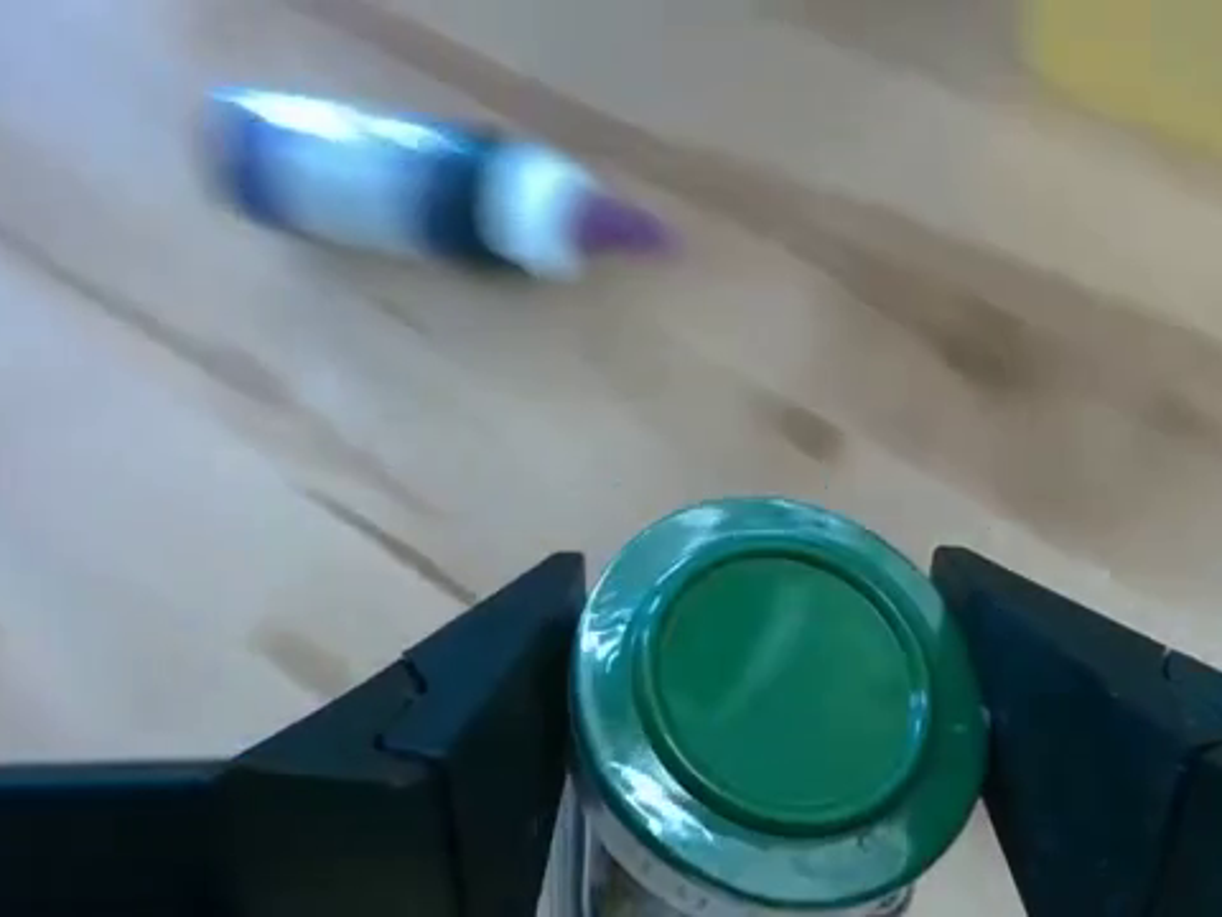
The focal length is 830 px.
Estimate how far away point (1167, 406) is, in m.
0.189
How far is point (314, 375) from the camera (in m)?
0.238
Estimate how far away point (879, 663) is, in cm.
8.9
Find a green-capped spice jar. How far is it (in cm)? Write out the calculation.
Position in the image: (780, 714)
Edges: (574, 710), (981, 704)
Apparent size = sqrt((981 - 574)^2 + (710 - 704)^2) = 407 px
Physical size: about 4.3 cm
Depth = focal length * physical size / apparent size = 830 * 4.3 / 407 = 8.8 cm
